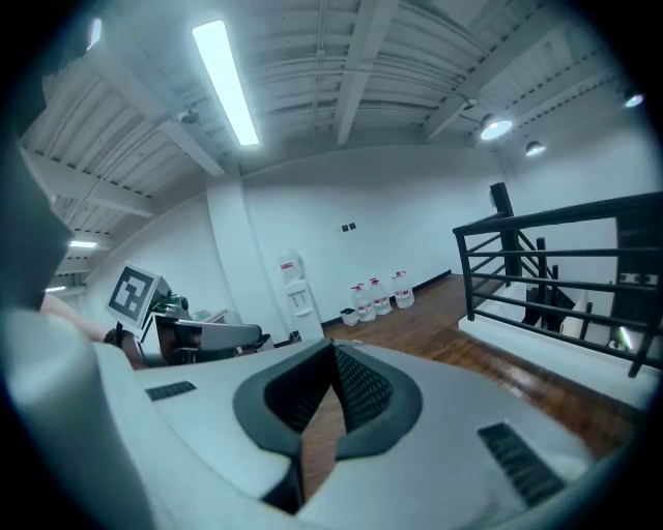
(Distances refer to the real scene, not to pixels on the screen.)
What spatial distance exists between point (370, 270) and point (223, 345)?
232.2 cm

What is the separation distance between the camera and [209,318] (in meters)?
1.737

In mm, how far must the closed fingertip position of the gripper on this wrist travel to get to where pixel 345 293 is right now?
2246

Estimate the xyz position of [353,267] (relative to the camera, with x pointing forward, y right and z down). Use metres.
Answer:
(2.319, 0.323, 0.070)

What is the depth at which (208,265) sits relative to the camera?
79.88 inches

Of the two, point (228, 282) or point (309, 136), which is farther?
point (309, 136)

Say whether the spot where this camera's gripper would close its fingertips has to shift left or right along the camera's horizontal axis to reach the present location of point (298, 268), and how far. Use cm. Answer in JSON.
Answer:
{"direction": "left", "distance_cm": 43.8}

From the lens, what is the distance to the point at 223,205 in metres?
1.863

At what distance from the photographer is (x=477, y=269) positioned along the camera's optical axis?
1110mm

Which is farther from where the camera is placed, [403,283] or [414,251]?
[414,251]

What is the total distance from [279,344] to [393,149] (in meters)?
3.691

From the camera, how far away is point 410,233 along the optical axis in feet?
7.910

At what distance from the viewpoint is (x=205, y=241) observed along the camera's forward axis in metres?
2.006

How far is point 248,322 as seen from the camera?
1939mm

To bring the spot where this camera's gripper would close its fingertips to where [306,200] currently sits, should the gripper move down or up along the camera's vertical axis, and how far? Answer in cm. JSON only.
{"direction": "up", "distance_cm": 98.3}

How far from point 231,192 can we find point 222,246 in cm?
79.2

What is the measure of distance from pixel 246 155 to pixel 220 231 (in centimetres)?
128.1

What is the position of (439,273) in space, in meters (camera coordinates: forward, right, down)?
(2.485, 1.940, 0.196)

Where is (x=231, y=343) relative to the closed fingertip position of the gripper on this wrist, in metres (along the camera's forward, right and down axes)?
(0.034, -0.102, 0.034)

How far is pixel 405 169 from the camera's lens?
2368 millimetres

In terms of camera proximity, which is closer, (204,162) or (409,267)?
(204,162)

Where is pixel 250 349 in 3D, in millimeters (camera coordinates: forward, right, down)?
(2102, -1291, 1362)

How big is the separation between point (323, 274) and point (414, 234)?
1656 mm

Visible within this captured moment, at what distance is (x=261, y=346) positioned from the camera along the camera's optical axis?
1.729 meters

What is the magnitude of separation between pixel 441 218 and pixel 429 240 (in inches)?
20.79
